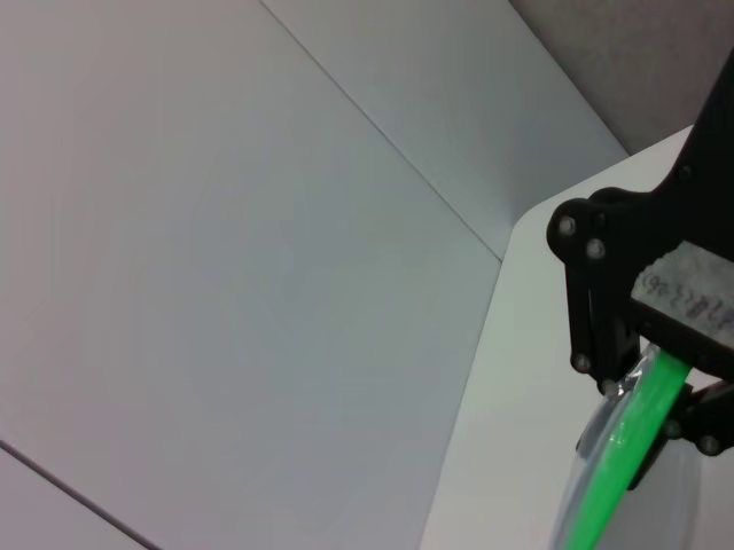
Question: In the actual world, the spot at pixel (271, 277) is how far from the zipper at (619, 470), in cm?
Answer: 36.5 cm

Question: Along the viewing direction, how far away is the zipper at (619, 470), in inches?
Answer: 5.2 in

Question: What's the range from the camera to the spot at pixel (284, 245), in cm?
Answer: 49.4 cm

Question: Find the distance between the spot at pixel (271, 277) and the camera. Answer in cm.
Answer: 47.7 cm

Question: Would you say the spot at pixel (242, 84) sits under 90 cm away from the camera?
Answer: yes

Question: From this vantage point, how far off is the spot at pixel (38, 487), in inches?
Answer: 13.4 in

